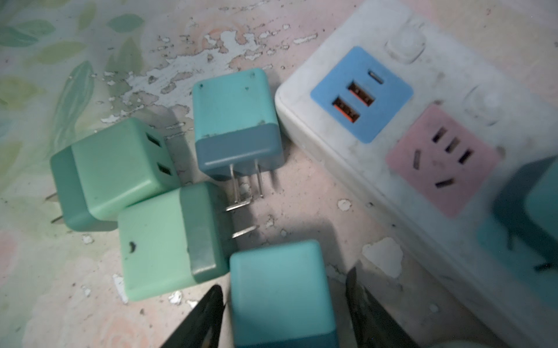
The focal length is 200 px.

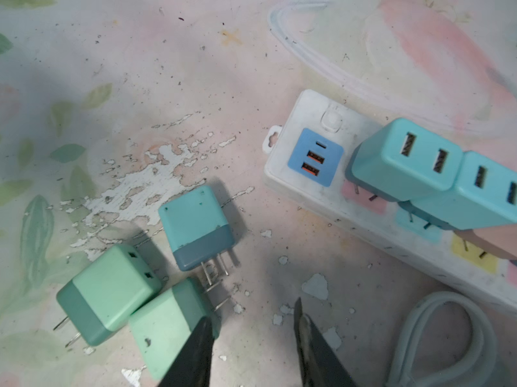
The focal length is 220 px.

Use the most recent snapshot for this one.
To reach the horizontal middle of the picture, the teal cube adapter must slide left.
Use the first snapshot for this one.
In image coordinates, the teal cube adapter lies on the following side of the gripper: left.
